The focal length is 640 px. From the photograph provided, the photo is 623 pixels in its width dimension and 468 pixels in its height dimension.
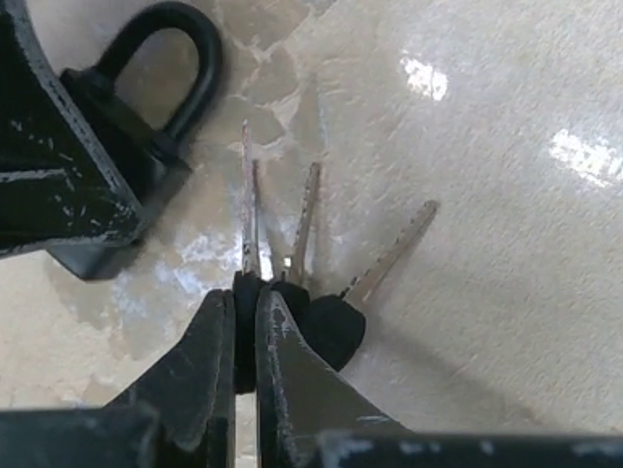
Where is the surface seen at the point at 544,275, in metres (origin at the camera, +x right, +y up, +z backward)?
(0.059, -0.010, -0.168)

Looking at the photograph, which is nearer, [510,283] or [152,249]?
[510,283]

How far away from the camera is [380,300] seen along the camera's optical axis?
185 mm

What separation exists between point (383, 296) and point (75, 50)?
0.144m

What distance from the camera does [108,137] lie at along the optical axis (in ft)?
0.625

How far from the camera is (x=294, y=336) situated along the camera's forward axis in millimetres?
113

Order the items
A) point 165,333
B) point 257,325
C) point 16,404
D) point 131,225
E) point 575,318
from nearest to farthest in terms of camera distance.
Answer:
point 257,325 → point 575,318 → point 131,225 → point 165,333 → point 16,404

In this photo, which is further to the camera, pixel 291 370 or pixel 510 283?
pixel 510 283

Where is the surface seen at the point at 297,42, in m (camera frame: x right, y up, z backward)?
(-0.004, 0.058, -0.193)

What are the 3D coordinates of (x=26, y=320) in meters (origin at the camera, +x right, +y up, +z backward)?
(-0.111, -0.034, -0.237)

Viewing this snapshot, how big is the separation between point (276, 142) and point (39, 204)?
7.3 centimetres

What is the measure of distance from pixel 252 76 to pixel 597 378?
5.07 inches

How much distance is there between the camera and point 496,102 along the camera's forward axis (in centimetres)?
17.2

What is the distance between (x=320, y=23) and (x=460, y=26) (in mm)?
41

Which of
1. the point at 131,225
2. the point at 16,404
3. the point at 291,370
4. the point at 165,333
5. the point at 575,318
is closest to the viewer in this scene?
the point at 291,370

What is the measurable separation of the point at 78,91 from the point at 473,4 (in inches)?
4.75

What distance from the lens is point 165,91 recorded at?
21.1 centimetres

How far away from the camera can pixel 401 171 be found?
18.2 centimetres

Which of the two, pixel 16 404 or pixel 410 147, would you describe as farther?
pixel 16 404

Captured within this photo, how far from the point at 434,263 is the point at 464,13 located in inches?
2.69

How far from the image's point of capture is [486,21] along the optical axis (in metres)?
0.173

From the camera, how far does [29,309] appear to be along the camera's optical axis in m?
0.237

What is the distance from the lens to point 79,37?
226mm
